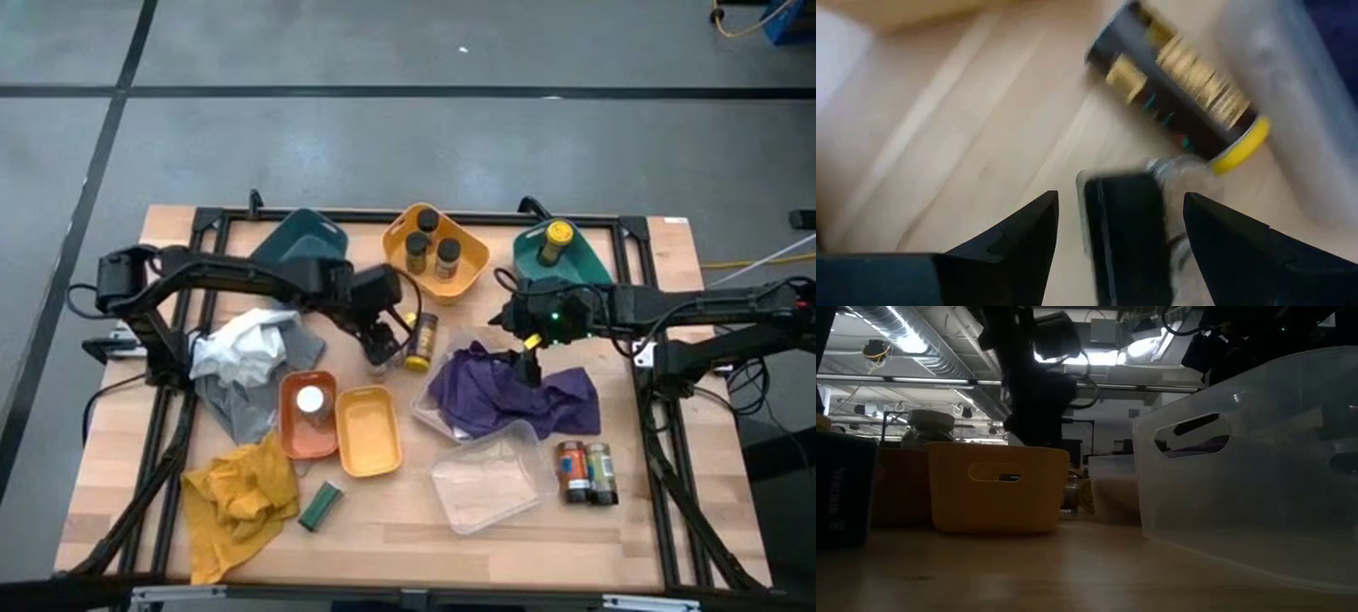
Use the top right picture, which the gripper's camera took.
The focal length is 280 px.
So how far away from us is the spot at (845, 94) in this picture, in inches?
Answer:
7.1 in from the camera.
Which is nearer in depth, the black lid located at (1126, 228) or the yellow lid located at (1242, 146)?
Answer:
The black lid is closer to the camera.
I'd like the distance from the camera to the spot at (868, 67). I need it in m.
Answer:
It's 0.183 m away.
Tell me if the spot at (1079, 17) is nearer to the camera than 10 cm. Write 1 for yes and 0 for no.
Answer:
0
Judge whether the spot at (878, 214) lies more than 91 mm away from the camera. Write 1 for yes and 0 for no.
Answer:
1
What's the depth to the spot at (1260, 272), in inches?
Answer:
Estimated at 2.4 in.
